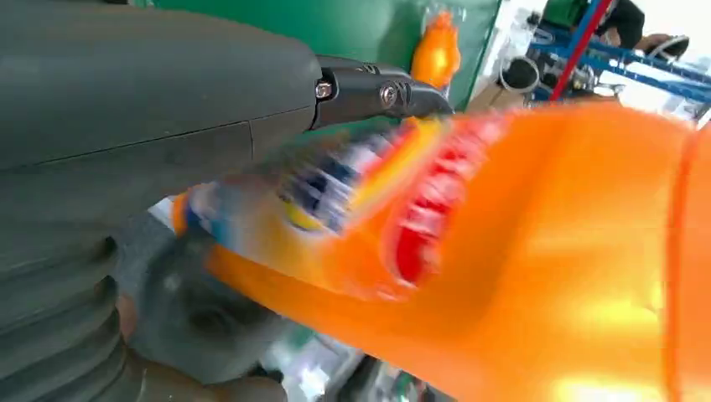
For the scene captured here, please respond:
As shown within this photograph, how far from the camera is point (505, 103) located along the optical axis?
100.8cm
